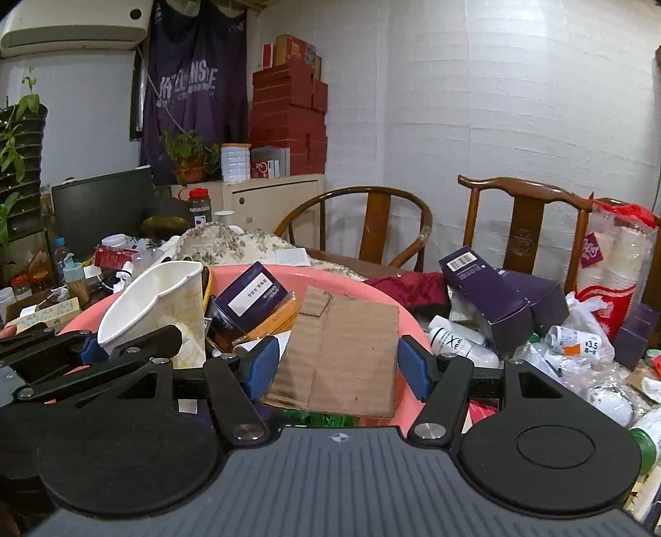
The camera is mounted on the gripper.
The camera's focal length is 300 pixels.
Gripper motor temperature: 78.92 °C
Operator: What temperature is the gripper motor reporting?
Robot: 78.92 °C
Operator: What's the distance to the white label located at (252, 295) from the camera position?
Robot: 27.3 centimetres
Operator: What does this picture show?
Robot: A cluttered room seen from behind a black gripper, with a pink tub of packaging and cardboard surrounded by boxes, bottles and plastic waste.
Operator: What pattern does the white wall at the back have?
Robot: A brick pattern
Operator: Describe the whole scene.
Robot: A black gripper with blue-tipped fingers faces a pink tub holding a piece of cardboard and some packaging, with a white paper cup at its side. Dark purple boxes, white bottles and plastic wrapping are piled to the right, while a dark screen and assorted containers sit to the left. Behind are wooden chairs, a cabinet with stacked red boxes, potted plants and a white brick-patterned wall.
